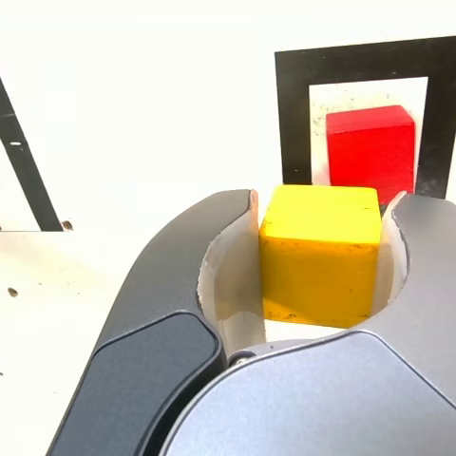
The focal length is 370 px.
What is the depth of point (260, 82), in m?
0.207
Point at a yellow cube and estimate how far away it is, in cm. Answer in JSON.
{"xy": [320, 296], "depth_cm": 12.1}
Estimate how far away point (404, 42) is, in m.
0.187
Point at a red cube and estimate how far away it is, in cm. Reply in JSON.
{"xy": [370, 142], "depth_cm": 17.1}
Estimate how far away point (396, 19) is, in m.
0.183
